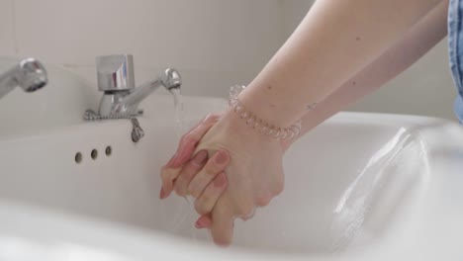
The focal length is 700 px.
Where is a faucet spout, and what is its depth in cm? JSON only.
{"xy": [153, 85], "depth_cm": 79.4}
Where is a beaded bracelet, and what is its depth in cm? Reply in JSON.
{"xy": [259, 121], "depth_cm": 63.7}
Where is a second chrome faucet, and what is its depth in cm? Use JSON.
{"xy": [125, 86], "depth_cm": 80.7}
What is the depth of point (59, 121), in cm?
77.3
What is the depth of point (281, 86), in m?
0.603
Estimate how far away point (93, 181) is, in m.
0.726
